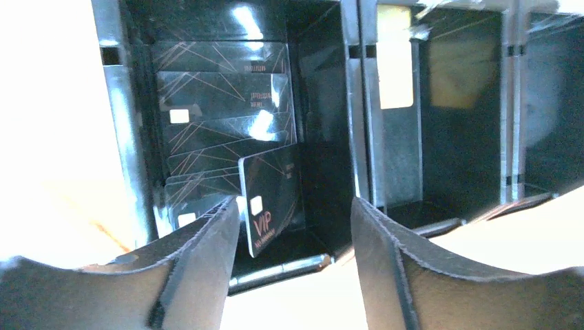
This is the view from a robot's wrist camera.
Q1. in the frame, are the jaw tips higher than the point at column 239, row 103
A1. No.

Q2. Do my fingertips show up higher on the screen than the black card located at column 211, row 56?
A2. No.

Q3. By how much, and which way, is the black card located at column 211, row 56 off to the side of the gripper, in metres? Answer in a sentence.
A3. Lining my fingers up with the black card located at column 211, row 56 takes a sideways move of 0.055 metres left.

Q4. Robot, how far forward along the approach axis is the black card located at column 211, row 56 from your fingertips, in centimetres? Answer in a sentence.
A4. Along where the gripper points, the separation between its tips and the black card located at column 211, row 56 is 9.9 centimetres.

